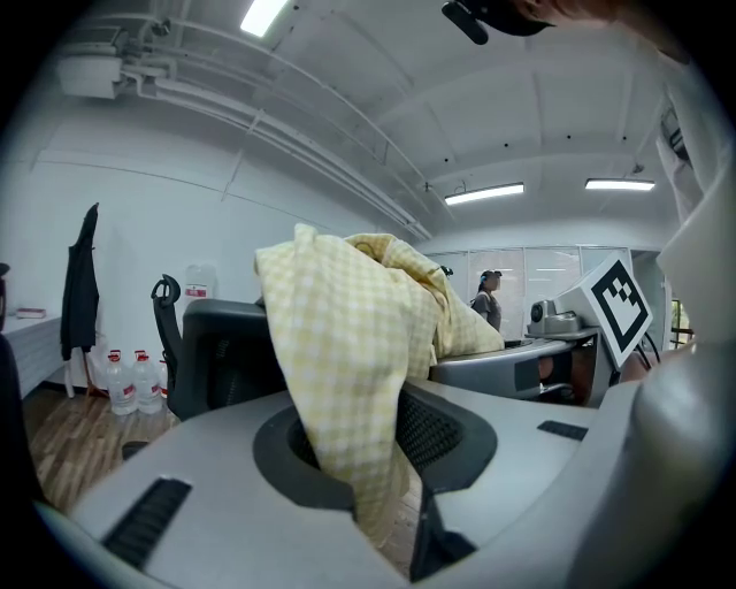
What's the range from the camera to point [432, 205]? 3.55 metres.
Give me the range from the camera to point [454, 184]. 2.77 metres.
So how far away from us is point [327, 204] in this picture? 2.23 metres.
